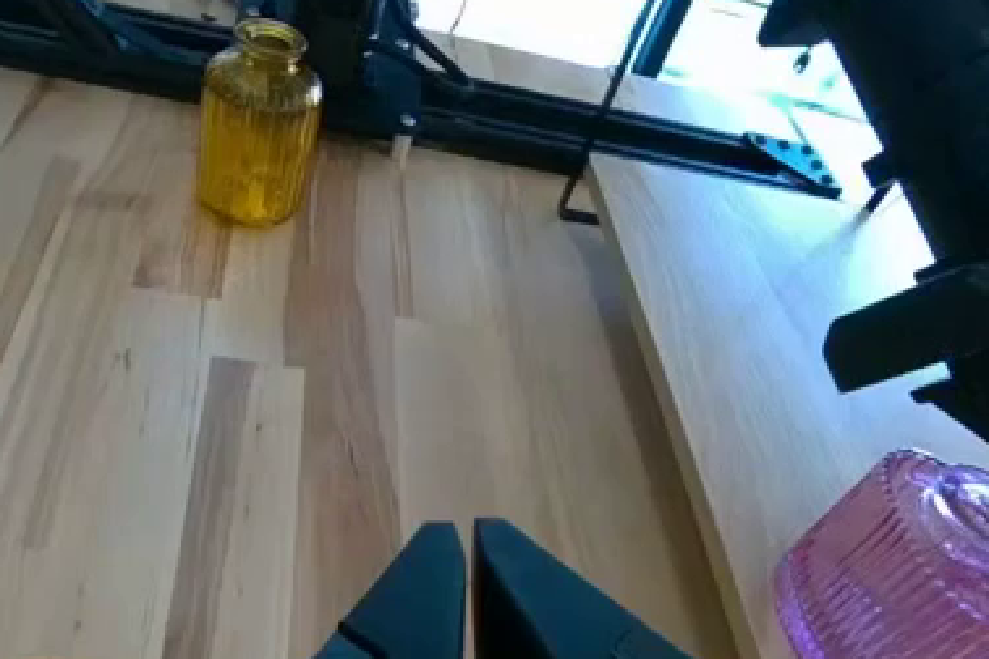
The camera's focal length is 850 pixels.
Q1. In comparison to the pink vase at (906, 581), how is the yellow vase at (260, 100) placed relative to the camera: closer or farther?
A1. farther

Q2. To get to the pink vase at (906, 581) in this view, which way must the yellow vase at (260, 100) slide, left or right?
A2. right

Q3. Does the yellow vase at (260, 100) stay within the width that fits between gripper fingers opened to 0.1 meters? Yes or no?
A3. yes

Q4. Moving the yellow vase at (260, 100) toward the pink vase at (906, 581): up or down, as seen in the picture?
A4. down

